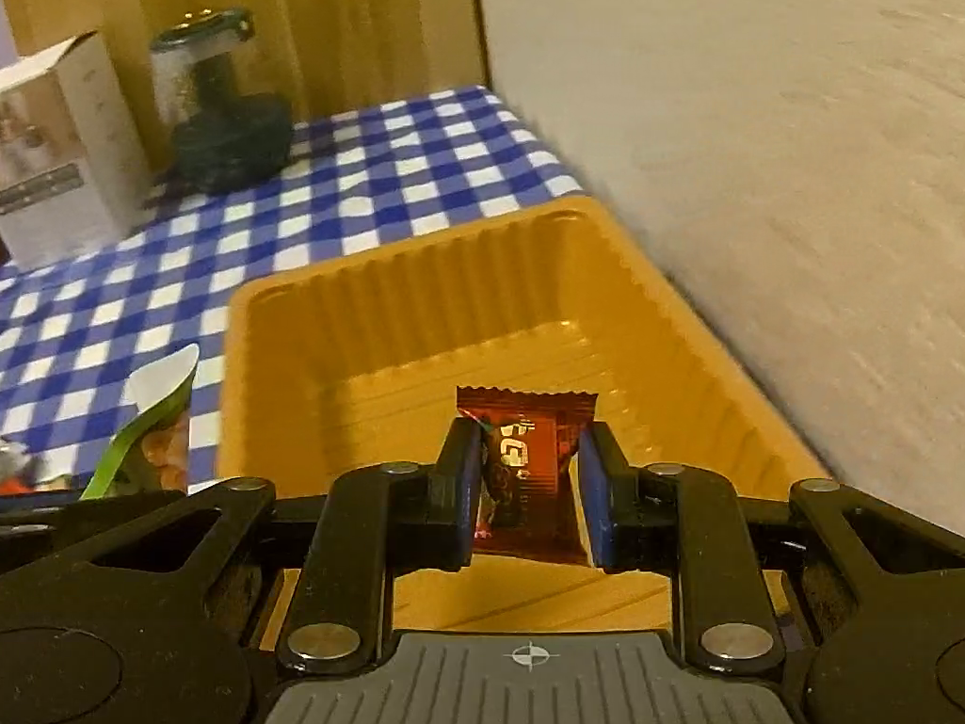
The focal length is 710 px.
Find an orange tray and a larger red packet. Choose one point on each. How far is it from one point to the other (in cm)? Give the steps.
Orange tray: at (350, 359), depth ≈ 39.2 cm
Larger red packet: at (528, 516), depth ≈ 13.1 cm
Offset across the image ≈ 10.2 cm
Depth offset = 39.2 - 13.1 = 26.1 cm
Total distance = sqrt(offset across the image^2 + depth offset^2) = sqrt(10.2^2 + 26.1^2) = 28.0 cm
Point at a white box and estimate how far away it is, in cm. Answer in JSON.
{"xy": [57, 164], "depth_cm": 53.1}
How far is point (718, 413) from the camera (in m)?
0.269
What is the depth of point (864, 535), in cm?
7.9
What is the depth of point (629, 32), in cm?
40.6
